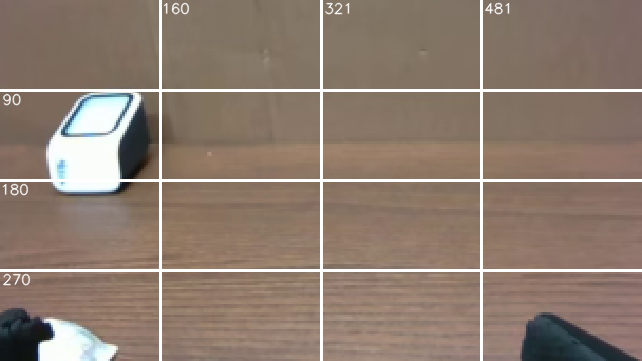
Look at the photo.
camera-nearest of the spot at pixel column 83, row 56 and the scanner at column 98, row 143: the scanner at column 98, row 143
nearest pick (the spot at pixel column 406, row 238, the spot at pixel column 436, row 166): the spot at pixel column 406, row 238
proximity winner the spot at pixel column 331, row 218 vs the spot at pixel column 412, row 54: the spot at pixel column 331, row 218
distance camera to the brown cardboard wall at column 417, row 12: 55.8 cm
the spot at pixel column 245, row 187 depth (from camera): 54.7 cm
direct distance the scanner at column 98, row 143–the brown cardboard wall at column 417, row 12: 39.5 cm
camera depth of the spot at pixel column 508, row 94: 58.9 cm
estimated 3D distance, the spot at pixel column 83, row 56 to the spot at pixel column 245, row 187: 32.1 cm
